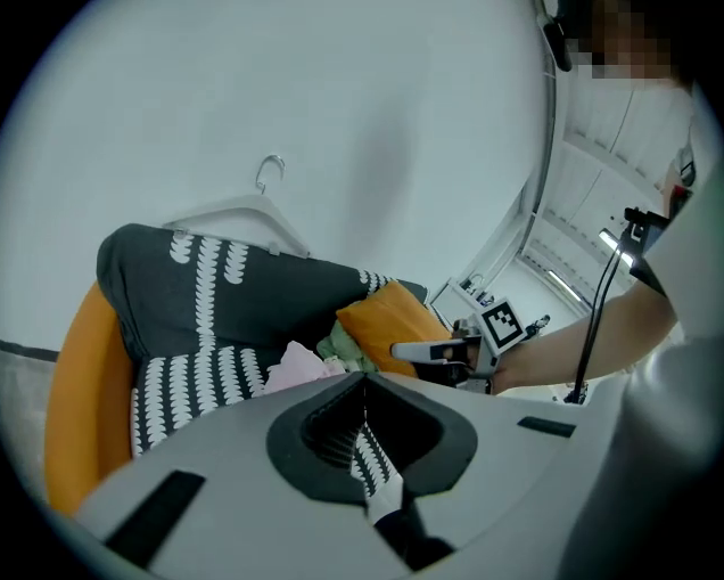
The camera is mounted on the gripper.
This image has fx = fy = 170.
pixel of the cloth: (x=294, y=367)
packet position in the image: No packet in this image
